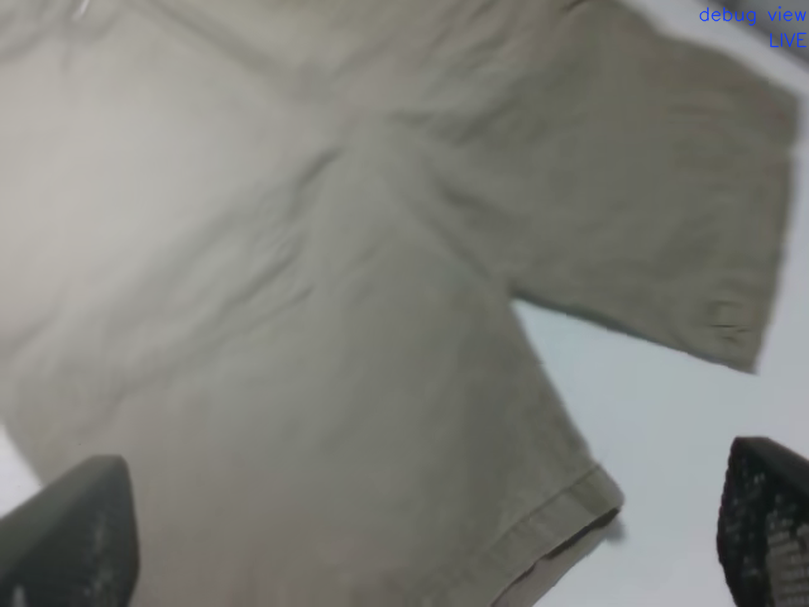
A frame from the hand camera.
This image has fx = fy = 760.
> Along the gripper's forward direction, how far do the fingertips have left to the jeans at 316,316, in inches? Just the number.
10.6
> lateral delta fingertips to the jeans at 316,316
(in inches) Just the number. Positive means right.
-1.9
